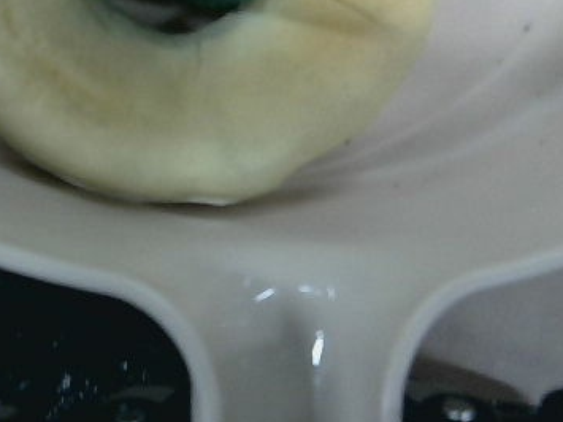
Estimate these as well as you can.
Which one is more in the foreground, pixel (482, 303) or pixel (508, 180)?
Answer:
pixel (508, 180)
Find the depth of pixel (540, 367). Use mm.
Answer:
332
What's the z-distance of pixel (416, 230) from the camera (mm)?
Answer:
145
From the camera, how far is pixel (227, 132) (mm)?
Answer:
144
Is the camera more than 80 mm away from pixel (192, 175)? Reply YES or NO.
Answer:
YES
